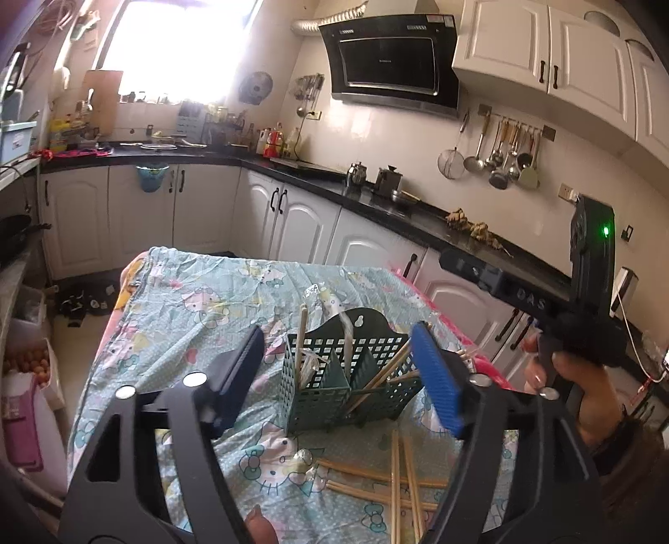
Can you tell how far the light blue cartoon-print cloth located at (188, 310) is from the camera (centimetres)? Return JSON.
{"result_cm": 42.6}
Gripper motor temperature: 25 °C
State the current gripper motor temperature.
25 °C
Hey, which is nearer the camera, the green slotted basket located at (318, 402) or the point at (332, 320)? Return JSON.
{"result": "green slotted basket located at (318, 402)"}
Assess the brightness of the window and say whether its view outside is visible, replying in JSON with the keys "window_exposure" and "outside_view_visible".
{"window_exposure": "overexposed", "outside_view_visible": false}
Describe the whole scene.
This is a kitchen with pale cabinets, dark countertops, a black range hood and a bright window. In the middle, a surface covered with a light blue cartoon-print cloth holds a green slotted basket with utensils in it and some chopsticks lying in front. Dark gripper jaws frame the near edge, and a hand holds a black device on the right.
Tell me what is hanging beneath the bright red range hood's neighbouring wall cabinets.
Ladles and other kitchen utensils hang there, but the range hood is black, not red.
